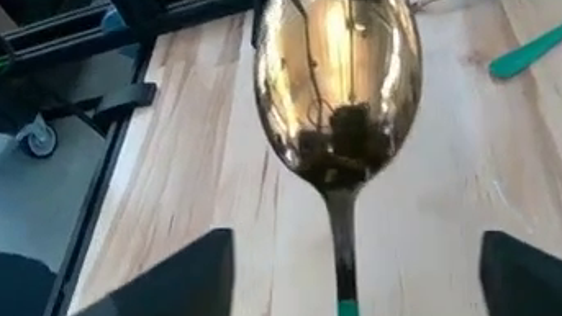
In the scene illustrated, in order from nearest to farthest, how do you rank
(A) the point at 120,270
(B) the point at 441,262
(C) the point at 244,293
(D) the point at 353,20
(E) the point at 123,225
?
1. (D) the point at 353,20
2. (B) the point at 441,262
3. (C) the point at 244,293
4. (A) the point at 120,270
5. (E) the point at 123,225

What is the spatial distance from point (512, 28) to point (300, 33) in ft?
1.067

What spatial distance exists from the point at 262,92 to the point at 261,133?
0.290 m

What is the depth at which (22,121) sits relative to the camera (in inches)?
72.40

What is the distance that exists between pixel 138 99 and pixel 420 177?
0.268 meters

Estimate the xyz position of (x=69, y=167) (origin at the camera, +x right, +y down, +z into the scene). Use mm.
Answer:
(-669, 31, 1735)

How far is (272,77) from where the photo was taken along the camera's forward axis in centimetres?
10.4

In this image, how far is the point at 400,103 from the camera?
0.315 ft

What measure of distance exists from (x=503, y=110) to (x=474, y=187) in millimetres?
62

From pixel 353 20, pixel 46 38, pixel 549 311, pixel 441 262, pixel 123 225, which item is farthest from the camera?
pixel 46 38

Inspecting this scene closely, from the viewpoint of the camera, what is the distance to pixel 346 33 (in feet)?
0.326

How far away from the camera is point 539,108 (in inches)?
12.54

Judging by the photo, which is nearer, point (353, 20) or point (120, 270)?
point (353, 20)

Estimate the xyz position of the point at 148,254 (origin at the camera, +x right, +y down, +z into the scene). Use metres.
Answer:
(-0.087, 0.063, 0.355)

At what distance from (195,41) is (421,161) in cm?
28.1

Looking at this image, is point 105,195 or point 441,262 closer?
point 441,262

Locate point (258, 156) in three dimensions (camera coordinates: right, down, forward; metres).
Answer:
(-0.016, -0.001, 0.381)

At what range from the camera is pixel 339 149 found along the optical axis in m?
0.095

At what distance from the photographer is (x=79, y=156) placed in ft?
5.768

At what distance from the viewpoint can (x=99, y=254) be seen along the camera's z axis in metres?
0.371

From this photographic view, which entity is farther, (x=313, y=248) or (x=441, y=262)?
(x=313, y=248)

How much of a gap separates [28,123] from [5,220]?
33.2 cm

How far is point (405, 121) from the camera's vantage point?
0.096 meters
